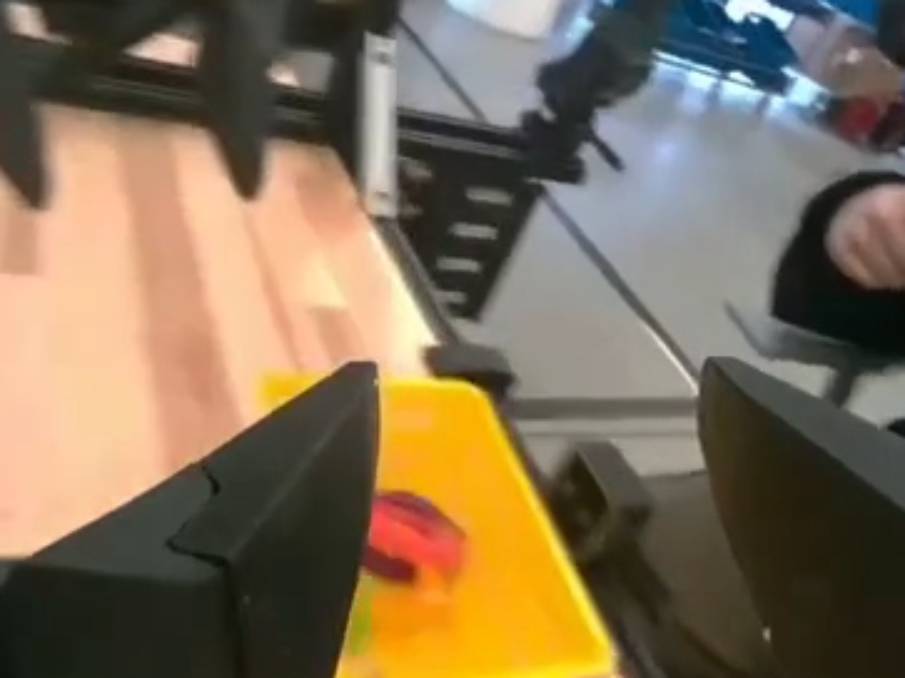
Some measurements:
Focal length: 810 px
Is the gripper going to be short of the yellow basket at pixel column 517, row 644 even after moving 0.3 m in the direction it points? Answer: no
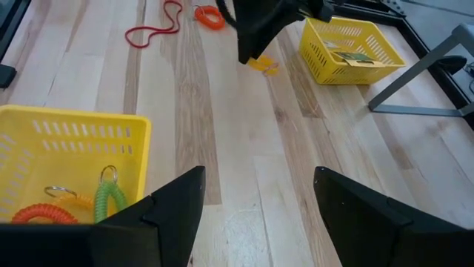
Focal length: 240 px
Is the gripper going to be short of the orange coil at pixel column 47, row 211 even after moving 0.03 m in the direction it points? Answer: yes
